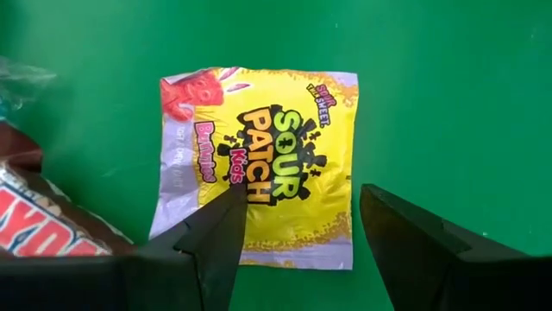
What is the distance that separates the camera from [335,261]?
10.8cm

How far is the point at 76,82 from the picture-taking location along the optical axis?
114mm

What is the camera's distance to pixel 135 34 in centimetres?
11.9

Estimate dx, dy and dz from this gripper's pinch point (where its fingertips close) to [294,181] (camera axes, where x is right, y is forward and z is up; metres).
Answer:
(-0.003, 0.001, 0.008)

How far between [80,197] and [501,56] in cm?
19.1

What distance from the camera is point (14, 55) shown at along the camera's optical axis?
114 mm

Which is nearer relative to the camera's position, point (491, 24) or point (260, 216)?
point (260, 216)

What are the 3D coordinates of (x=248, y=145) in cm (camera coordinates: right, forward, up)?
(-1.0, 11.0, 0.4)

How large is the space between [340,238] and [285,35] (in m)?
0.09

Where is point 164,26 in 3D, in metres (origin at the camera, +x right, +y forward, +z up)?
(-0.048, 0.121, 0.056)

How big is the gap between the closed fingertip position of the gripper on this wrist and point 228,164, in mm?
33

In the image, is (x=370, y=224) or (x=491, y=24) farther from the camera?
(x=491, y=24)

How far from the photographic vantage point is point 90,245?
0.293 ft

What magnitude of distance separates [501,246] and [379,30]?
0.10 meters

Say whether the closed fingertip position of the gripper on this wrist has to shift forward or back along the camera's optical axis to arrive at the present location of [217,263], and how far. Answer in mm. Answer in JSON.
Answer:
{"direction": "back", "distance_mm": 37}

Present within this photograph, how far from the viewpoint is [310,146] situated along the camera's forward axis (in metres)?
0.11

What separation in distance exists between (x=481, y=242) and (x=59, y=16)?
169 mm

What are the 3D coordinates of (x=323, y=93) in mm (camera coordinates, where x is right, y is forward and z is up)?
(20, 116, 25)

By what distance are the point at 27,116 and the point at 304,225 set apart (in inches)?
4.61

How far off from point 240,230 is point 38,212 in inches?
2.52

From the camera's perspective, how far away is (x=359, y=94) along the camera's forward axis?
0.398 feet

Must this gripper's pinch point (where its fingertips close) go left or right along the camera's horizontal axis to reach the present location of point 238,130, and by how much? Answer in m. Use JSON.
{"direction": "left", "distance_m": 0.025}

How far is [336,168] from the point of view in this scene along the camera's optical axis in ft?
0.37

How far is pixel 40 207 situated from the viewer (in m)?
0.09

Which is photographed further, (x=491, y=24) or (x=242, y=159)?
(x=491, y=24)
